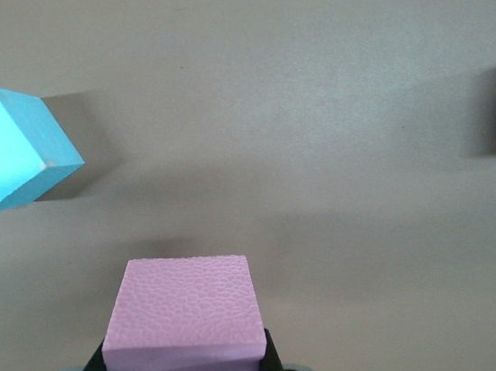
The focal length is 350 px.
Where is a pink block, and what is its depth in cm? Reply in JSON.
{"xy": [185, 345], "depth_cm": 12.0}
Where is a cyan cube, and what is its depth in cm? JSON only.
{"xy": [4, 147], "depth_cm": 22.1}
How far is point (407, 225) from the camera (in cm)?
27.3
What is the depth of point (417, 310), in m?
0.287
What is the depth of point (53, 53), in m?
0.265
